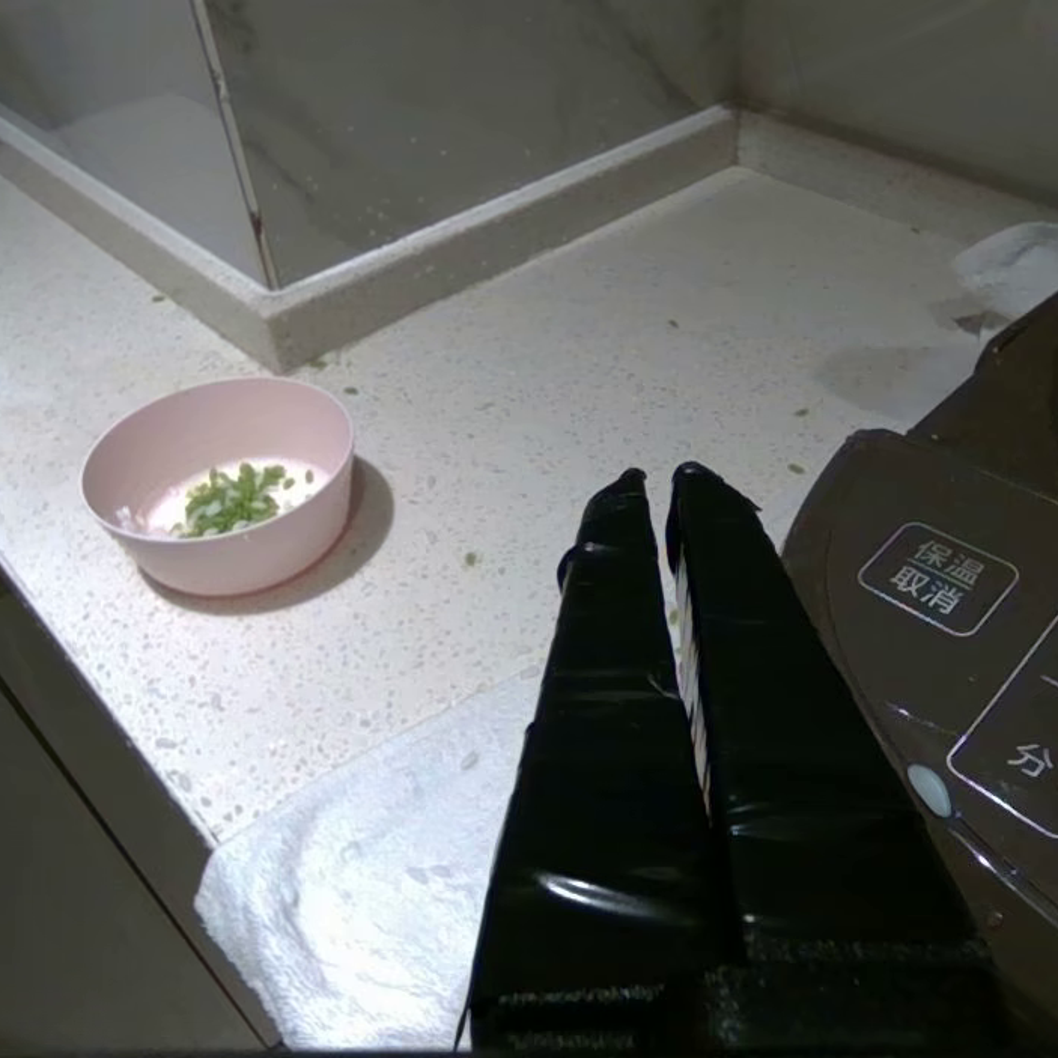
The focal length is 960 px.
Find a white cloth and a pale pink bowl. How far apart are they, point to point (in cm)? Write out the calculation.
White cloth: at (343, 890), depth ≈ 32.8 cm
Pale pink bowl: at (223, 423), depth ≈ 48.1 cm
Gap across the image ≈ 20.8 cm
Depth gap = 48.1 - 32.8 = 15.3 cm
Total distance = √(gap across the image² + depth gap²) = √(20.8² + 15.3²) = 25.8 cm
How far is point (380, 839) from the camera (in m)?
0.34
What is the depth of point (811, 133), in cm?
70.9
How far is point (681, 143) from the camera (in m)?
0.71
